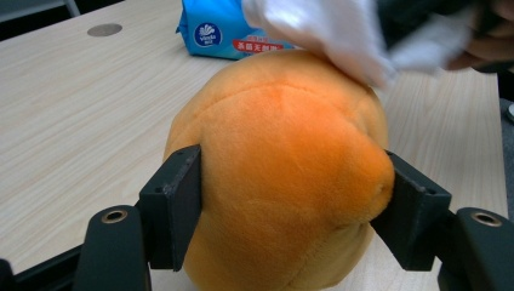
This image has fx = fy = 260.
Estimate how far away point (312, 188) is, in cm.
7.1
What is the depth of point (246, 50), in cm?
31.6
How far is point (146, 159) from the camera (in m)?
0.22
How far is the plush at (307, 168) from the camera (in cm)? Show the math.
Physical span ≈ 5.6 cm
Edge pixels: (202, 184), (387, 156)
Apparent span = sqrt((387 - 202)^2 + (184 - 156)^2) = 187 px
Depth = focal length * physical span / apparent span = 260 * 5.6 / 187 = 7.8 cm
